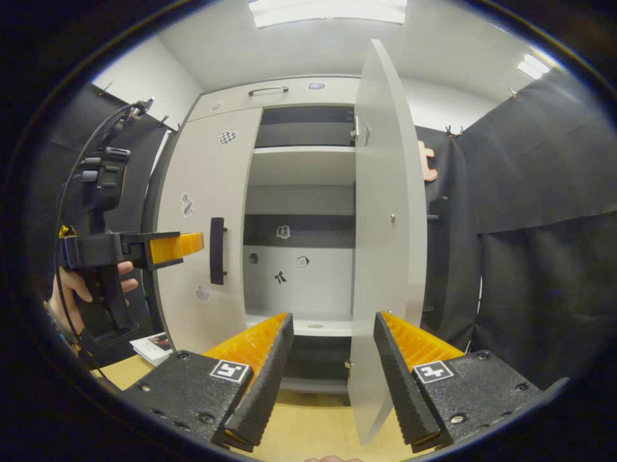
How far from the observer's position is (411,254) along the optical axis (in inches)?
2.97

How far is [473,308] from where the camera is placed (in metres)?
0.436

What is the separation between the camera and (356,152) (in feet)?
0.695

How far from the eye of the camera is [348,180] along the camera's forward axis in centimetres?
32.8

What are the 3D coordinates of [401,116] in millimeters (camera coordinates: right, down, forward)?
(43, -65, 79)

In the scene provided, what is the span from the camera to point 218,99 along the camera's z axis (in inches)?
9.43

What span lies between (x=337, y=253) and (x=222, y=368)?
1.043 ft

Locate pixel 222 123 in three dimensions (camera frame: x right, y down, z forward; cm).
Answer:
(-12.5, -16.9, 23.2)

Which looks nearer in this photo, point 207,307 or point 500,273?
point 207,307

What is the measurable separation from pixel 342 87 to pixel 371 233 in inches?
9.83

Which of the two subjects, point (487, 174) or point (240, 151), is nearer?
point (240, 151)

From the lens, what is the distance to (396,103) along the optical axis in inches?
3.14

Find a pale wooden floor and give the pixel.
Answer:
(305,423)

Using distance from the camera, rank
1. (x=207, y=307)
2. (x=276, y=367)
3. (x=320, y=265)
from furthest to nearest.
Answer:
(x=320, y=265)
(x=207, y=307)
(x=276, y=367)

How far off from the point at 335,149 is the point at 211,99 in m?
0.236

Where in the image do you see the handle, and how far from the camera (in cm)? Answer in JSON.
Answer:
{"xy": [216, 250], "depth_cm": 19.5}

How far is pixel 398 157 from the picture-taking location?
86 mm

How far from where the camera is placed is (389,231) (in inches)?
4.10
